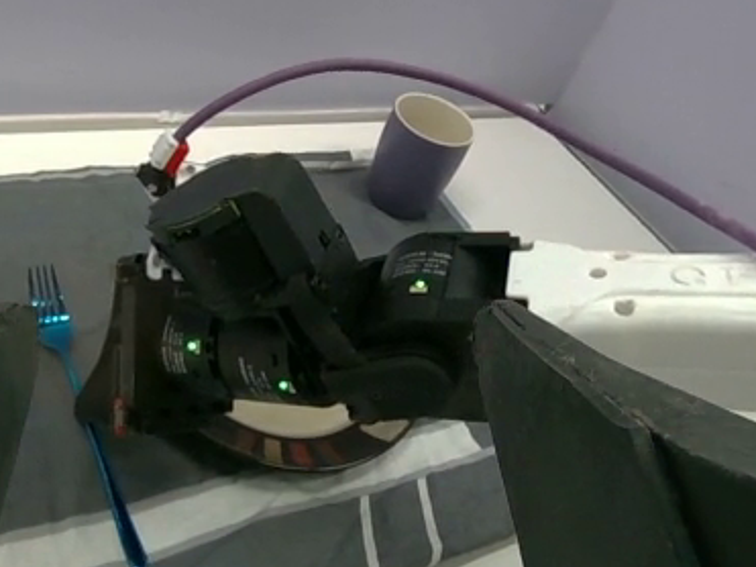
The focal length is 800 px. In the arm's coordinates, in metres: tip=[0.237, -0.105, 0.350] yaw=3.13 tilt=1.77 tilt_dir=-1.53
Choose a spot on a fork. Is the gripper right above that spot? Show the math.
Fork: at (111, 488)
Going straight down, the gripper lands: below the image
Error right in the image ≈ -0.011 m
Error up in the image ≈ 0.166 m
Image right, in the arm's axes = (cos(yaw), sin(yaw)) = (cos(3.13), sin(3.13)) = (-1.000, 0.012)
Image up, in the arm's axes = (-sin(yaw), cos(yaw)) = (-0.012, -1.000)
Move = error right × image right + error up × image up = -0.011 × (-1.000, 0.012) + 0.166 × (-0.012, -1.000) = (0.009, -0.166) m
New position = tip + move = (0.237, -0.105) + (0.009, -0.166) = (0.246, -0.271) m
Length of the move = √(0.009² + (-0.166)²) = 0.166 m
Lined up (within 0.02 m)? 0.166 ≥ 0.02, so no
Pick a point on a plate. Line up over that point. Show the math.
Plate: at (302, 439)
Going straight down, the gripper lands: below the image
Error right in the image ≈ 0.108 m
Error up in the image ≈ 0.218 m
Image right, in the arm's axes = (cos(yaw), sin(yaw)) = (cos(3.13), sin(3.13)) = (-1.000, 0.012)
Image up, in the arm's axes = (-sin(yaw), cos(yaw)) = (-0.012, -1.000)
Move = error right × image right + error up × image up = 0.108 × (-1.000, 0.012) + 0.218 × (-0.012, -1.000) = (-0.111, -0.217) m
New position = tip + move = (0.237, -0.105) + (-0.111, -0.217) = (0.126, -0.322) m
Length of the move = √((-0.111)² + (-0.217)²) = 0.244 m
Lined up already (within 0.02 m)? 0.244 ≥ 0.02, so no
